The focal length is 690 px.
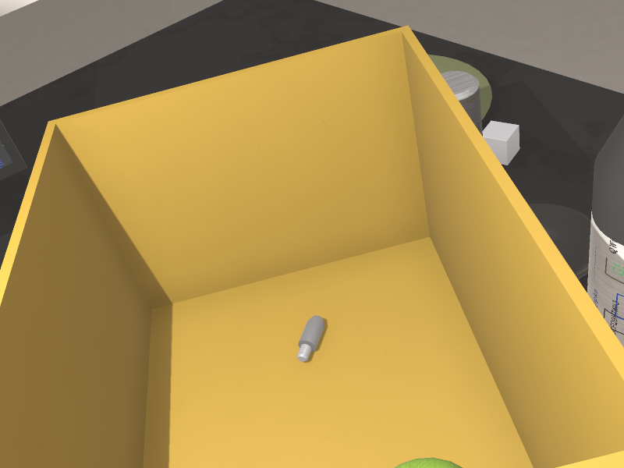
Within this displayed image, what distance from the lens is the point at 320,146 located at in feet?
1.977

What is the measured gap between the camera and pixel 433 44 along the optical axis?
100.3 cm

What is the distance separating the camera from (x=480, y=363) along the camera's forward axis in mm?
556

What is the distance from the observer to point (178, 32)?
125.1 cm

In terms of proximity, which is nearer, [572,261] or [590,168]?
[572,261]

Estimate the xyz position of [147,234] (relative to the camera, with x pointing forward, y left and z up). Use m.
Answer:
(0.634, 0.150, 0.000)

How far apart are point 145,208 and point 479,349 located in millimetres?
312

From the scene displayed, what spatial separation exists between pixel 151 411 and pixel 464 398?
261 mm

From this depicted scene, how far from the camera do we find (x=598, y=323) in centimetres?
29.3

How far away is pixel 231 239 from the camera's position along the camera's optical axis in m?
0.651

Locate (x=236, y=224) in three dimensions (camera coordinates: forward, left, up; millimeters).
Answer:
(641, 70, 9)

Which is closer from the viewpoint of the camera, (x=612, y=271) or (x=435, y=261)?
(x=612, y=271)

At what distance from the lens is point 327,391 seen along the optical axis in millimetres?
567

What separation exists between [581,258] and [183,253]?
362 millimetres

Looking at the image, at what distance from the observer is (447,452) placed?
1.650ft

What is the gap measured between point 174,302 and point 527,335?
389 millimetres
